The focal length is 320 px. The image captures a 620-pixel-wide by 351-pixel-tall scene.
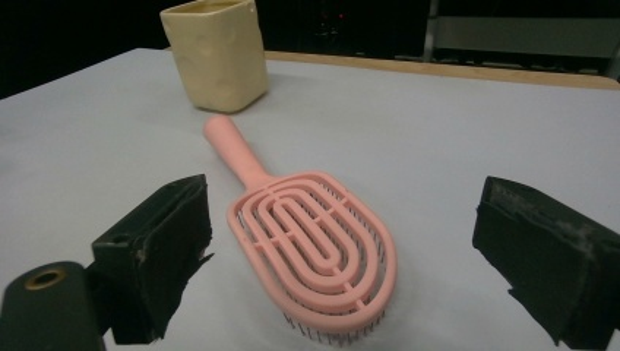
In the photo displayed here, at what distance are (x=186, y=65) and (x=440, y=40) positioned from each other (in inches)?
62.06

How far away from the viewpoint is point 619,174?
0.236 metres

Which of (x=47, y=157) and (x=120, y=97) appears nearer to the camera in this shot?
(x=47, y=157)

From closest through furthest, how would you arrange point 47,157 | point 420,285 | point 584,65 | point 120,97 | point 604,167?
point 420,285, point 604,167, point 47,157, point 120,97, point 584,65

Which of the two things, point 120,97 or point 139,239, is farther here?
point 120,97

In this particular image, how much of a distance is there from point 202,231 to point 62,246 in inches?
8.51

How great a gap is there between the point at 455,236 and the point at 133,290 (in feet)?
0.643

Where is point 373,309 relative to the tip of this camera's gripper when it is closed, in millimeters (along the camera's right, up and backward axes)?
(20, -54, -30)

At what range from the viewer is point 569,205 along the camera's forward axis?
21.8 cm

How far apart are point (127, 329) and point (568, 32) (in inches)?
71.72

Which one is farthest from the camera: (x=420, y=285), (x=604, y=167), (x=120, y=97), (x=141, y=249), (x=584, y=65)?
(x=584, y=65)

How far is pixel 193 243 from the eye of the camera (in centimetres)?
8.1

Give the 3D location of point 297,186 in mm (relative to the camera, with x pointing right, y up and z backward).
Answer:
(-8, -8, -213)

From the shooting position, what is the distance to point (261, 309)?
0.592 feet

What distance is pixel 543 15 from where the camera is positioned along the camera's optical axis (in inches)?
53.28

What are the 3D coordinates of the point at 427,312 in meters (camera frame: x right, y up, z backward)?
(0.064, -0.074, -0.170)

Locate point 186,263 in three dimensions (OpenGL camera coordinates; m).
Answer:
(-0.030, -0.022, -0.078)

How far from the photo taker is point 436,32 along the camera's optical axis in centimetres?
157.9

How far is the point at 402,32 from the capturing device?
5.311 ft

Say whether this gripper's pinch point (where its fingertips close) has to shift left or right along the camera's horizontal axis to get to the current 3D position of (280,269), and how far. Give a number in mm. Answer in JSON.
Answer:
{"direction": "left", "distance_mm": 23}

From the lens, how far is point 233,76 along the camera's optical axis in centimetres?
34.6

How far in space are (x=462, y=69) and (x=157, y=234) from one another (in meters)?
0.509

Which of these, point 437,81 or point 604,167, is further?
point 437,81

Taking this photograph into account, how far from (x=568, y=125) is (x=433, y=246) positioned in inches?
8.12

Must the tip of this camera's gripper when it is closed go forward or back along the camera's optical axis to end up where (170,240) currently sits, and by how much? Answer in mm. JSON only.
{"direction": "back", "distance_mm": 42}

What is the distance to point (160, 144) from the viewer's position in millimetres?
336

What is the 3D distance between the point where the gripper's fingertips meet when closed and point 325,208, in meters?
0.082
